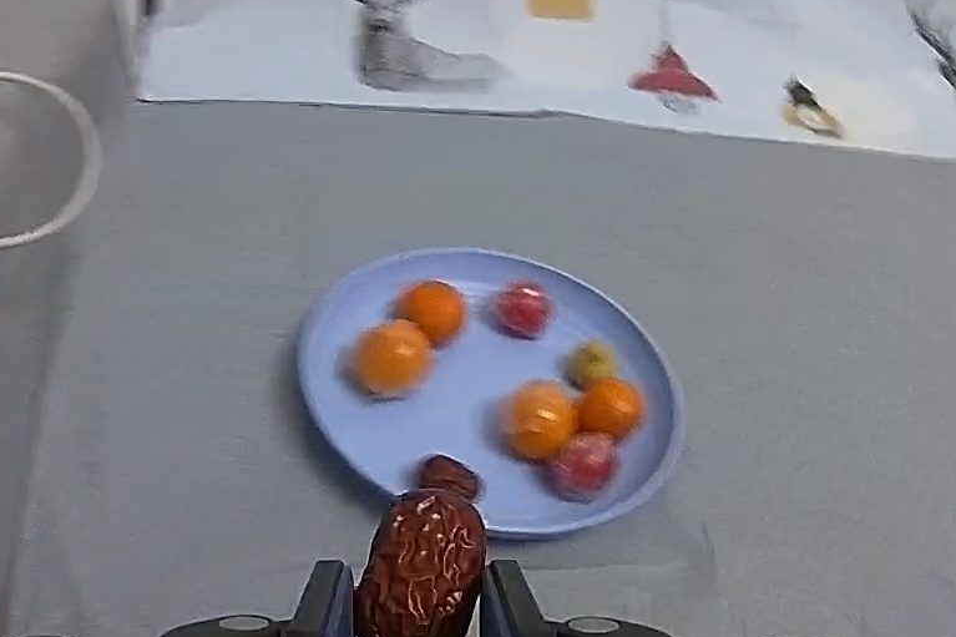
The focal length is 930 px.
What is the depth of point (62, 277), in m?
0.47
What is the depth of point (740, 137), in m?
0.73
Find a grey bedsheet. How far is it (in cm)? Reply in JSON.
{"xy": [868, 328], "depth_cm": 57.8}
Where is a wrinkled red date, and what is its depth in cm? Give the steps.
Location: (424, 570)
Endpoints: (373, 543), (480, 582)
Apparent size = √((480 − 373)² + (582 − 543)²) = 114 px
Actual size ≈ 1.7 cm
Distance from the camera = focal length × actual size / apparent size = 930 × 1.7 / 114 = 13.9 cm
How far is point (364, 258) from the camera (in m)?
0.56
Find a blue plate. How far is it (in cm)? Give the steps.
Location: (383, 440)
Endpoints: (307, 318), (674, 460)
Apparent size = √((674 − 307)² + (460 − 318)²) = 394 px
Actual size ≈ 20.1 cm
Distance from the camera = focal length × actual size / apparent size = 930 × 20.1 / 394 = 47.4 cm
